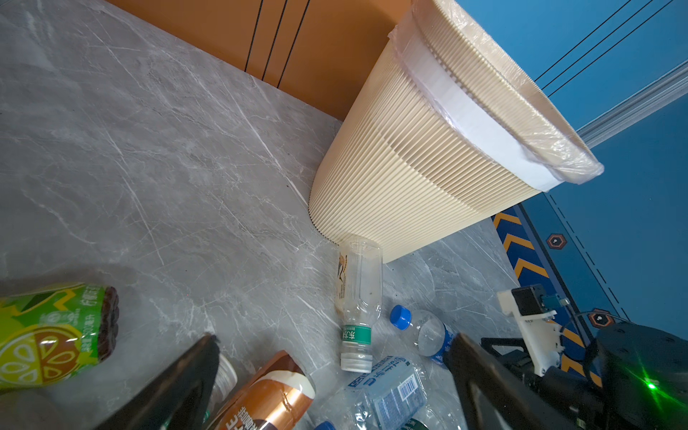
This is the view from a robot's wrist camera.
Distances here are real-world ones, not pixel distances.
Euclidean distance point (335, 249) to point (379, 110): 0.225 m.
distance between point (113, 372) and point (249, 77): 0.498 m.
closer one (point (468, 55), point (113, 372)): Point (468, 55).
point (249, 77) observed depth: 0.511 m.
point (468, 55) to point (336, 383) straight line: 0.355 m.
